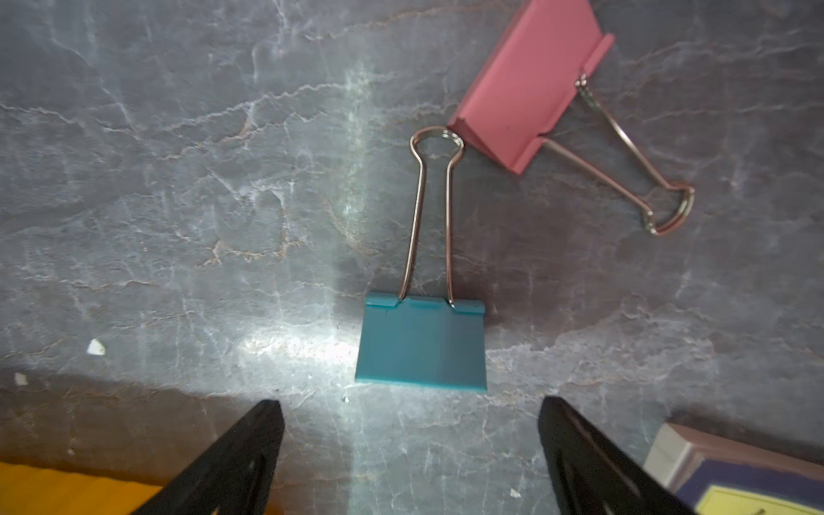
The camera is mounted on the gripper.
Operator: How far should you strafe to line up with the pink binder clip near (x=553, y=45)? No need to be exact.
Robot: 5 cm to the right
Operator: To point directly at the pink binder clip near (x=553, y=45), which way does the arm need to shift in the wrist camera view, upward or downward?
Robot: Up
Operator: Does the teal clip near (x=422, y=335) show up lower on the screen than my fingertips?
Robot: No
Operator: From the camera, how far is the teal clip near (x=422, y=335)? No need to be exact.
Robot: 12 cm
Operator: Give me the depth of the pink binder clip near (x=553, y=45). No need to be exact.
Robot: 9 cm
